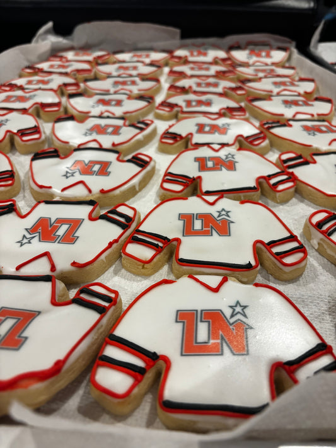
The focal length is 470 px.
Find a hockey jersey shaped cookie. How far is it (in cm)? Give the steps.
Pixel: (207, 351)
Endpoints: (93, 368), (320, 336)
Size in the image = √((320 − 93)² + (368 − 336)²) = 229 px
Actual size ≈ 9.5 cm
Distance from the camera = focal length × actual size ÷ size in the image = 470 × 9.5 ÷ 229 = 19.5 cm
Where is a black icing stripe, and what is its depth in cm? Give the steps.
Pixel: (214, 407)
Endpoints: (162, 403), (264, 408)
Size in the image = √((264 − 162)² + (408 − 403)²) = 102 px
Actual size ≈ 3.9 cm
Distance from the camera = focal length × actual size ÷ size in the image = 470 × 3.9 ÷ 102 = 18.0 cm
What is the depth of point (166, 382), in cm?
18.8
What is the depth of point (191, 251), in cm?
23.8
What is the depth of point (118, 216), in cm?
26.2
